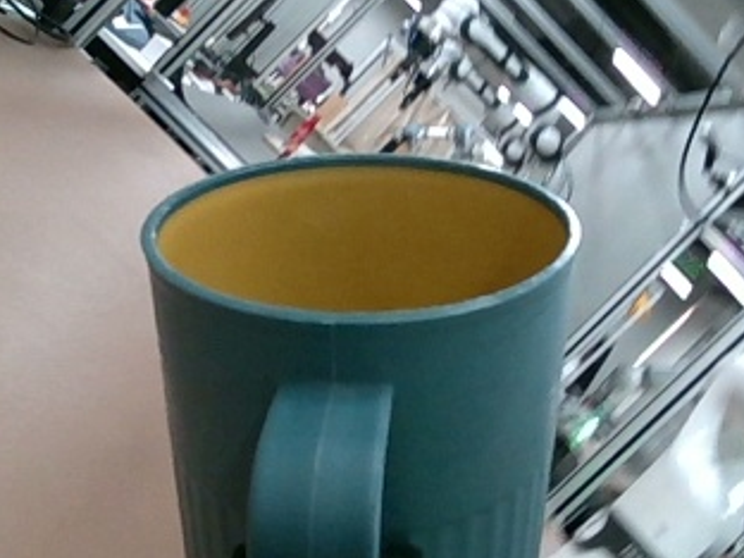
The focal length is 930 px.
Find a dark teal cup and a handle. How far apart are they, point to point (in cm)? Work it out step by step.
Dark teal cup: pixel (418, 406), depth ≈ 13.3 cm
Handle: pixel (318, 466), depth ≈ 12.1 cm
Difference in the image plane ≈ 1.5 cm
Depth difference = 13.3 − 12.1 = 1.2 cm
Total distance = √(difference in the image plane² + depth difference²) = √(1.5² + 1.2²) = 1.9 cm
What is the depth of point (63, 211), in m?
0.813
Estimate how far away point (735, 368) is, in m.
0.961
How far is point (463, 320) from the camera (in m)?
0.131
